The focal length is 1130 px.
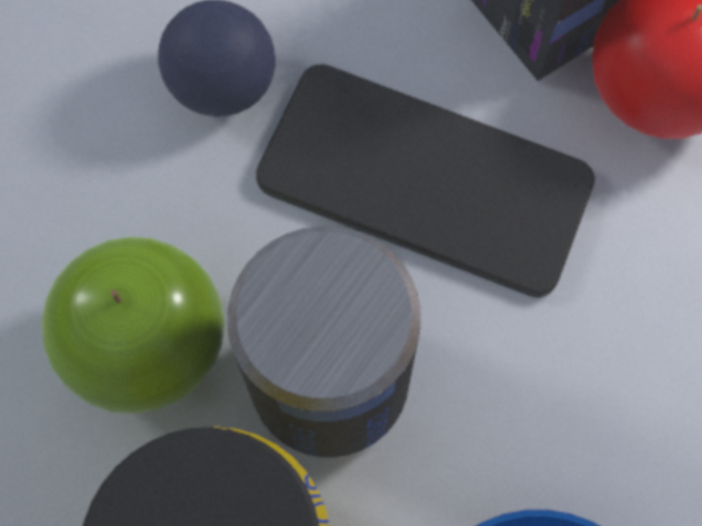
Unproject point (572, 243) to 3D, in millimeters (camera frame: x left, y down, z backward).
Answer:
(-109, -10, -549)

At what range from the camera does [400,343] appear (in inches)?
16.77

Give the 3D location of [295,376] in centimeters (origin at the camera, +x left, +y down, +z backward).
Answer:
(2.0, 4.2, -42.2)

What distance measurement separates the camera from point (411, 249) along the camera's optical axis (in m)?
0.552

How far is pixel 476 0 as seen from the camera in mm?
596

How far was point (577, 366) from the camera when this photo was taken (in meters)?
0.535

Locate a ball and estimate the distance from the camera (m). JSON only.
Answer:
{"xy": [216, 57], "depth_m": 0.531}

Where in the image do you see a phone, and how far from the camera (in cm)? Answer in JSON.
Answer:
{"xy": [427, 179], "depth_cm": 55.9}

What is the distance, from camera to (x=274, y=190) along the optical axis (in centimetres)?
55.7

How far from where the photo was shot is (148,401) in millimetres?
486

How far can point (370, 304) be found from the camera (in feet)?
1.414

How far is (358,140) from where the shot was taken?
1.858 feet
